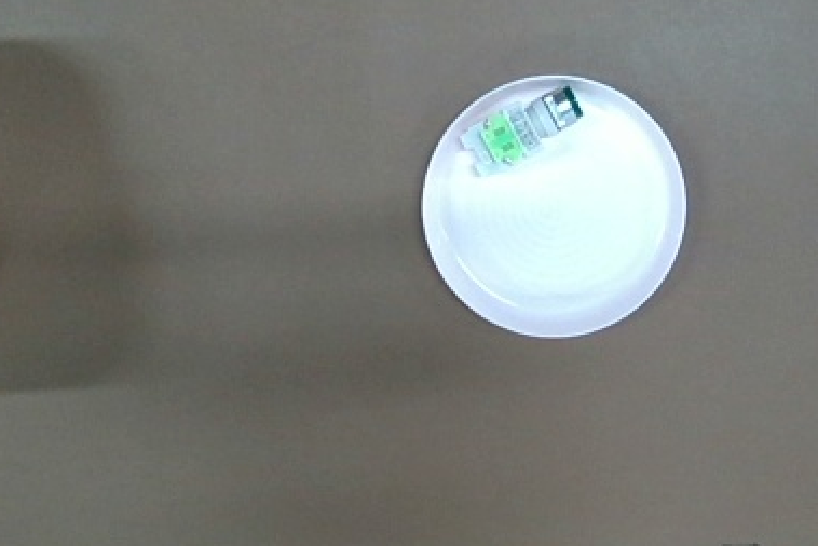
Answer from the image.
Answer: to be horizontally centred in the photo, the pink plate @ <568, 257> moves left.
In this shot, the vertical image direction of the switch with respect to the pink plate @ <568, 257> is up.
